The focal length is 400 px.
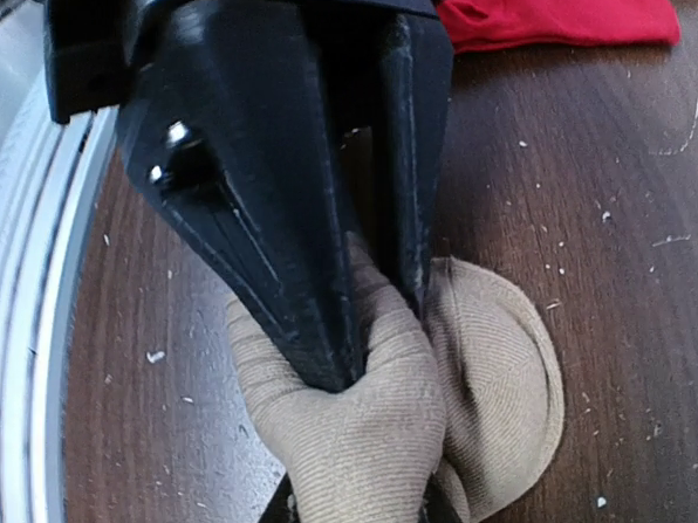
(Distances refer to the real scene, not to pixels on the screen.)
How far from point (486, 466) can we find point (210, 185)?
0.323 feet

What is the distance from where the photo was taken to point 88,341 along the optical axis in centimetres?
14.0

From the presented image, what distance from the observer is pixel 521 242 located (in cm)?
11.9

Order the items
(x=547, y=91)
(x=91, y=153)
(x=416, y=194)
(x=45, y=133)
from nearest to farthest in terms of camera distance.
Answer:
(x=416, y=194)
(x=547, y=91)
(x=91, y=153)
(x=45, y=133)

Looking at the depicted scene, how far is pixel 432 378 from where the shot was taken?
0.263 ft

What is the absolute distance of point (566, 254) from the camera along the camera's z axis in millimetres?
115

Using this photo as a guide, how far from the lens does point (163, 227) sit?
0.152m

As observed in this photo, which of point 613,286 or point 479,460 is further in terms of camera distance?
point 613,286

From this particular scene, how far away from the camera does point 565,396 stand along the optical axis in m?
0.100

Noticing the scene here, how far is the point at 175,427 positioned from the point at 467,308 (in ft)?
0.338

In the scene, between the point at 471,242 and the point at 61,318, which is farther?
the point at 61,318

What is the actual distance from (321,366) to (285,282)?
0.020 meters

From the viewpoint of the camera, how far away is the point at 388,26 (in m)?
0.078

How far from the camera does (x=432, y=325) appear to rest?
10.0cm

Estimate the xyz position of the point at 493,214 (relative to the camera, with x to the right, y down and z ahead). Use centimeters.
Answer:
(4.7, -1.5, 12.5)

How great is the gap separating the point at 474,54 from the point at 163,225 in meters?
0.151

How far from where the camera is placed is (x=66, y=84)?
70 millimetres

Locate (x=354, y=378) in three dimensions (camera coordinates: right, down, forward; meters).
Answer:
(0.001, 0.024, 0.080)

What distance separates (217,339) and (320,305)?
70mm

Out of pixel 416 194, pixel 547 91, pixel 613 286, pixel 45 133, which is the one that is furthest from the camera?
pixel 45 133

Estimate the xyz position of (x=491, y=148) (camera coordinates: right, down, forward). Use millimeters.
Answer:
(51, -41, 134)

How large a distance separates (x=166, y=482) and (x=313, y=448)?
81mm
